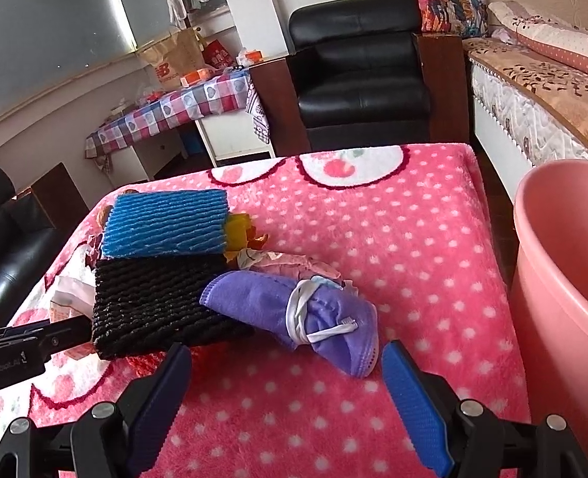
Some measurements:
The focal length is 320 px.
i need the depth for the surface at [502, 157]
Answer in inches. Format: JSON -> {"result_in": 33.2}
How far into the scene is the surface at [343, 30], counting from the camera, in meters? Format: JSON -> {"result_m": 1.459}
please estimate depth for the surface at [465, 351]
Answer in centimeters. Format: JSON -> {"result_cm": 13.8}
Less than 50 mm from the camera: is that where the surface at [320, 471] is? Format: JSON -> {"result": false}
